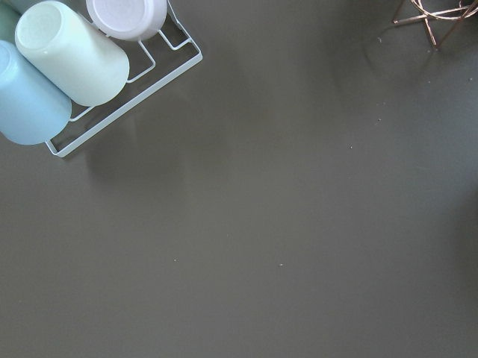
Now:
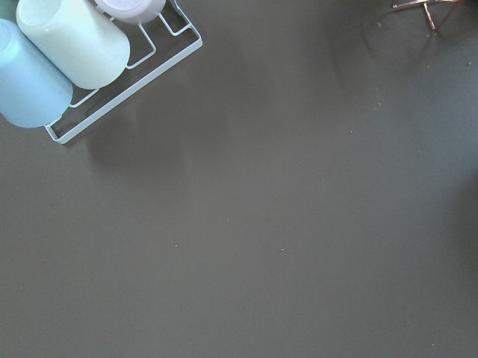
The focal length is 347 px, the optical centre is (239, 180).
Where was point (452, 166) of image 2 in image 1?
[451, 183]
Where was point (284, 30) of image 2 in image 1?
[285, 45]
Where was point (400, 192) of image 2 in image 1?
[399, 209]
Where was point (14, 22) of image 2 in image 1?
[13, 44]
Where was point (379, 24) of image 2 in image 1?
[379, 39]
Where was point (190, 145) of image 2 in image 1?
[190, 159]
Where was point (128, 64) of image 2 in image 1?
[129, 79]
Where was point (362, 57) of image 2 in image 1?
[362, 72]
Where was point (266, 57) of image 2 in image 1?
[266, 72]
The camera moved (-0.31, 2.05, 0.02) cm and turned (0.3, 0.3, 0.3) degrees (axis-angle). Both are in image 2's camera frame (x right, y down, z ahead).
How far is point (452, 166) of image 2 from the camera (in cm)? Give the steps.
Same point in image 1: (451, 183)
Lens distortion: small
With the camera's turn undone = (451, 183) rotated by (-0.3, -0.3, -0.3) degrees = (449, 184)
Disparity in y = 184 - 166 = 18 px
Pixels from centre = 184 - 180 = 4 px
Depth = (focal length × move down - pixels from centre × move ahead) / disparity = (347 × 2.05 - 4 × 0.02) / 18 = (711.35 - 0.08) / 18 = 711.27 / 18 = 39.5 cm
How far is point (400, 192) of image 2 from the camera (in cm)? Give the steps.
Same point in image 1: (399, 209)
Lens distortion: small
With the camera's turn undone = (399, 209) rotated by (-0.3, -0.3, -0.3) degrees = (397, 210)
Disparity in y = 210 - 192 = 18 px
Pixels from centre = 210 - 180 = 30 px
Depth = (focal length × move down - pixels from centre × move ahead) / disparity = (347 × 2.05 - 30 × 0.02) / 18 = (711.35 - 0.6) / 18 = 710.75 / 18 = 39.5 cm
